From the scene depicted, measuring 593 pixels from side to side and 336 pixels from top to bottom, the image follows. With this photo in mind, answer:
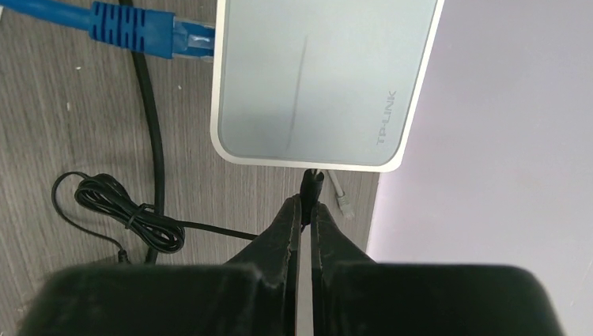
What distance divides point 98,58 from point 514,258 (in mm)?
421

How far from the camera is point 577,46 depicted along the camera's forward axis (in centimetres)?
28.7

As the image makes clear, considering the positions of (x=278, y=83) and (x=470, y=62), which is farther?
(x=470, y=62)

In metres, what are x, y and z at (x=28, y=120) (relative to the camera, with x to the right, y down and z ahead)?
(-0.140, -0.025, 0.184)

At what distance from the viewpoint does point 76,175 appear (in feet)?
0.681

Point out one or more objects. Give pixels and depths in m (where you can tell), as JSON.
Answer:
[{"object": "blue cable", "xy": [126, 31]}, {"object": "thin black plug", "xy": [312, 184], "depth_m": 0.137}, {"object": "switch", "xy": [324, 64], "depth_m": 0.109}]

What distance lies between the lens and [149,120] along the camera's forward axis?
0.225 m

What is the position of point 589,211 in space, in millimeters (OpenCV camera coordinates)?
(275, 41, 305)

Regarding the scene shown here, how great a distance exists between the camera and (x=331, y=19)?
10.5 cm

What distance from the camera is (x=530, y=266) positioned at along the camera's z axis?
1.155ft

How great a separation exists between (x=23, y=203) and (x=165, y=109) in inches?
3.70

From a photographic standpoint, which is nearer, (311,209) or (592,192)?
(311,209)

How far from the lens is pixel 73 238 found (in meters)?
0.218

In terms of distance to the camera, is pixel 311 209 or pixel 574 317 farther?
pixel 574 317

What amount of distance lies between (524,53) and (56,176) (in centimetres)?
39.3

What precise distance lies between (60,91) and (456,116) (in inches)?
14.21

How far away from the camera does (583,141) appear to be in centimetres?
29.7

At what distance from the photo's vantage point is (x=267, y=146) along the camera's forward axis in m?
0.117
